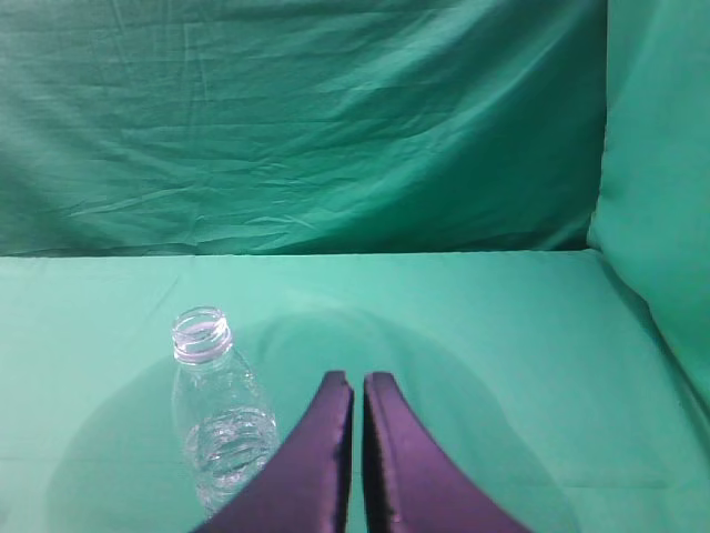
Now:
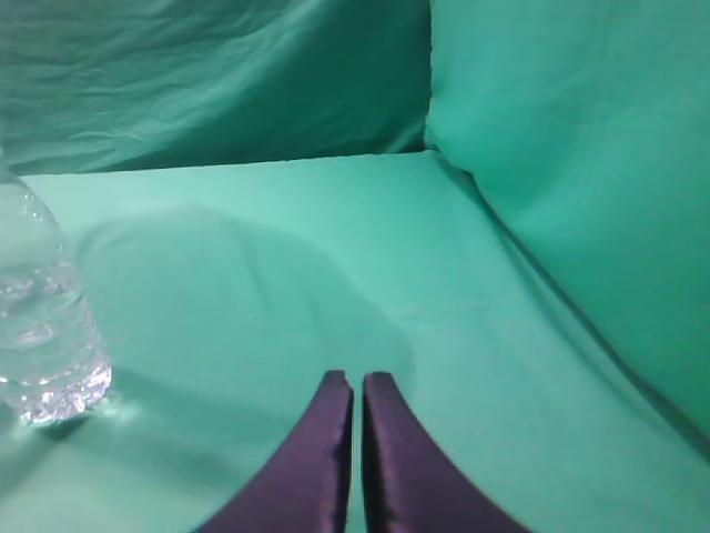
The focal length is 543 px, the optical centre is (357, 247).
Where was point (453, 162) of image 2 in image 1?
[622, 277]
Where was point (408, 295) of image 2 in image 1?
[575, 449]
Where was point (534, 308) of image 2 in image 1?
out of view
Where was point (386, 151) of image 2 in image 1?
[544, 245]
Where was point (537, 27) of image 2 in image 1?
out of view
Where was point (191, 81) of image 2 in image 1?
[358, 176]
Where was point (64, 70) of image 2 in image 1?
[251, 165]
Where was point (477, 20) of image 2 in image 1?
[664, 150]
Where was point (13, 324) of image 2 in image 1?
[221, 466]
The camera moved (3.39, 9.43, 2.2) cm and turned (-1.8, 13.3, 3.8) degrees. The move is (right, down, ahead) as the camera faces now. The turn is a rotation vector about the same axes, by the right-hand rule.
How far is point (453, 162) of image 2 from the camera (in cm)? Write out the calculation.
Same point in image 1: (622, 277)
Lens distortion: small
With the camera's turn undone = (622, 277) rotated by (1.8, -13.3, -3.8) degrees = (480, 246)
Parallax in y = 246 - 162 = 84 px
Pixels from centre = 246 - 247 = -1 px
Depth = (focal length * move down - pixels from centre * move ahead) / parallax = (543 * 9.43 - (-1) * 2.2) / 84 = (5120.49 - (-2.2)) / 84 = 5122.69 / 84 = 61.0 cm
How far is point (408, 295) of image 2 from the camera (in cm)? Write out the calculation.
Same point in image 1: (575, 449)
Lens distortion: small
With the camera's turn undone = (575, 449) rotated by (1.8, -13.3, -3.8) degrees = (449, 408)
Parallax in y = 408 - 295 = 113 px
Pixels from centre = 408 - 247 = 161 px
Depth = (focal length * move down - pixels from centre * move ahead) / parallax = (543 * 9.43 - 161 * 2.2) / 113 = (5120.49 - 354.2) / 113 = 4766.29 / 113 = 42.2 cm
